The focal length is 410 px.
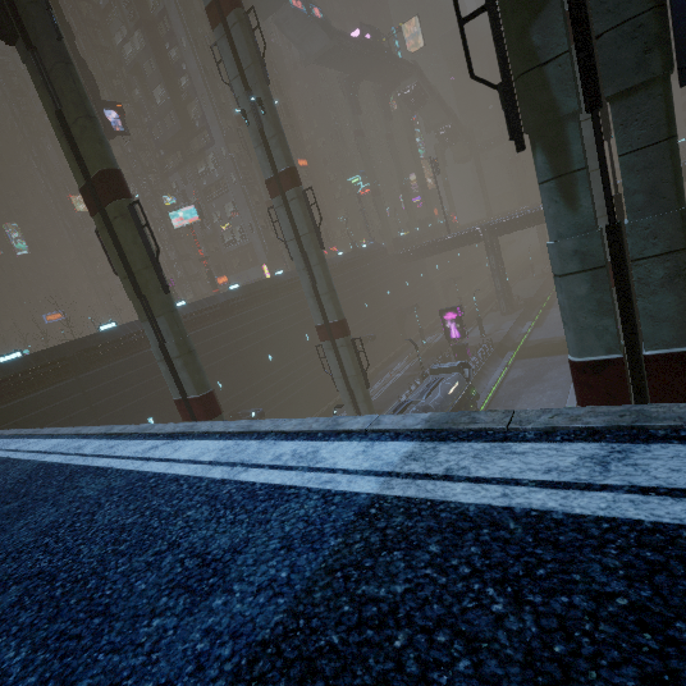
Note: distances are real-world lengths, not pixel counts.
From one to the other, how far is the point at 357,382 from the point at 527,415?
2283 cm

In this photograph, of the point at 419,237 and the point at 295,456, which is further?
the point at 419,237

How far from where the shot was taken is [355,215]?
234ft

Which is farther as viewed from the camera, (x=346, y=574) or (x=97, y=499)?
(x=97, y=499)

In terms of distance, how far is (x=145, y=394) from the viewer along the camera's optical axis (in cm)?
2821

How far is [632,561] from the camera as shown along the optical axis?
5.34 ft

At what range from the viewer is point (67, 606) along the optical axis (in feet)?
8.46

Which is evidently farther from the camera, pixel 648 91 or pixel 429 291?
pixel 429 291

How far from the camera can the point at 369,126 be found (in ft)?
263

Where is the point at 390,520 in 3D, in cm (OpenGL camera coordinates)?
(28, -104, -237)

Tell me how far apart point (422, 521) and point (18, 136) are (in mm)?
99817

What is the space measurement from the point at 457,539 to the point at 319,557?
77cm

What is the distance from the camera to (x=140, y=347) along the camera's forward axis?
2870 centimetres

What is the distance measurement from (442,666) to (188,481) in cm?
301

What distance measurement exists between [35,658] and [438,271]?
72.0 metres

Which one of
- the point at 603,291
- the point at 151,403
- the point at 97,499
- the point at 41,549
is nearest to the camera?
the point at 41,549

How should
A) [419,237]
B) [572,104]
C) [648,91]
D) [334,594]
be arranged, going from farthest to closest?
[419,237] → [572,104] → [648,91] → [334,594]

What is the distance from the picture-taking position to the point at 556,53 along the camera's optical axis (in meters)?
6.89

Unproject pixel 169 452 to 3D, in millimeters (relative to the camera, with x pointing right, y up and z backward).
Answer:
(-2076, -1316, -4890)

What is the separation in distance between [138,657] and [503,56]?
9546mm

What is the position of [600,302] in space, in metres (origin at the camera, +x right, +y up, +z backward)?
(4.87, 0.75, -7.70)

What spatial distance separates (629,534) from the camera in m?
1.75

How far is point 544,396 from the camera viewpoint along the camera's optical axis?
31486 mm
